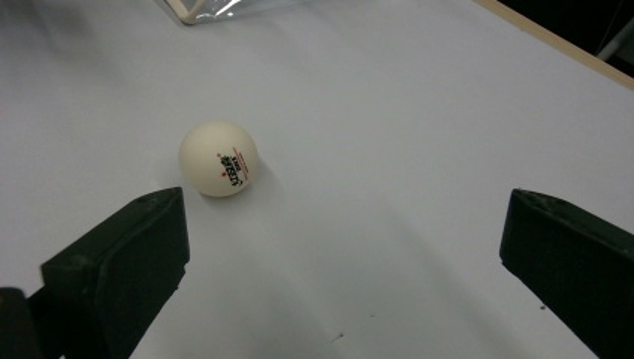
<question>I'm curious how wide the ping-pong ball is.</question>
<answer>3.8 centimeters</answer>
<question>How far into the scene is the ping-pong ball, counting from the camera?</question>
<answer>15.2 centimeters</answer>
